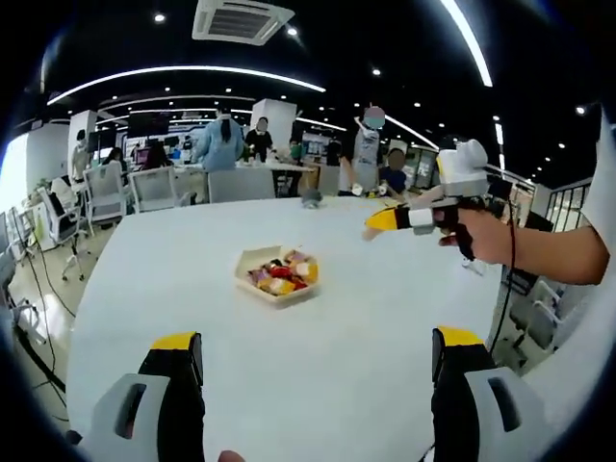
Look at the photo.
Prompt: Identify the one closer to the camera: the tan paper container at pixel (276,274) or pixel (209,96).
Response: the tan paper container at pixel (276,274)

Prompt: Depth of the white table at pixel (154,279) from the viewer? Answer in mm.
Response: 384 millimeters

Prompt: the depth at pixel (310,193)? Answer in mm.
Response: 1087 millimeters

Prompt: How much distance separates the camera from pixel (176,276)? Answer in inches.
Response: 16.3 inches

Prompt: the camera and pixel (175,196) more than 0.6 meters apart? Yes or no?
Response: yes

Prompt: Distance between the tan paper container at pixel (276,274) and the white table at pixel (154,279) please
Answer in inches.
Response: 12.5 inches

